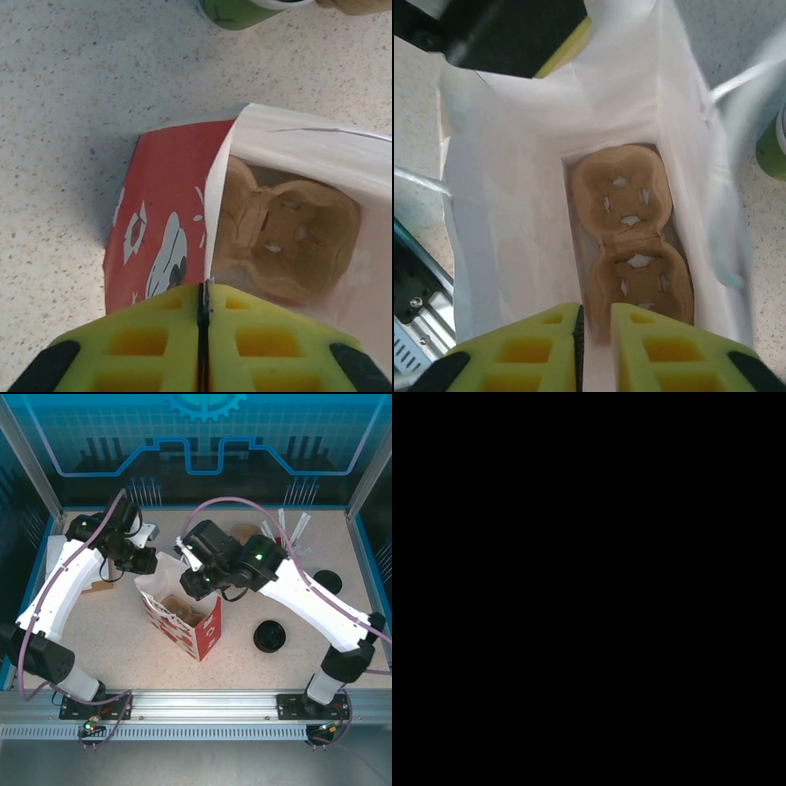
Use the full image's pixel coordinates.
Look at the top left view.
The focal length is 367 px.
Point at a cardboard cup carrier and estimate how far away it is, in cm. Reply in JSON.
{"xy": [283, 236], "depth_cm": 35.5}
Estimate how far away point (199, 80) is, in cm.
33.4
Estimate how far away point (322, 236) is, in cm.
34.6
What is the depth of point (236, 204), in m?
0.310
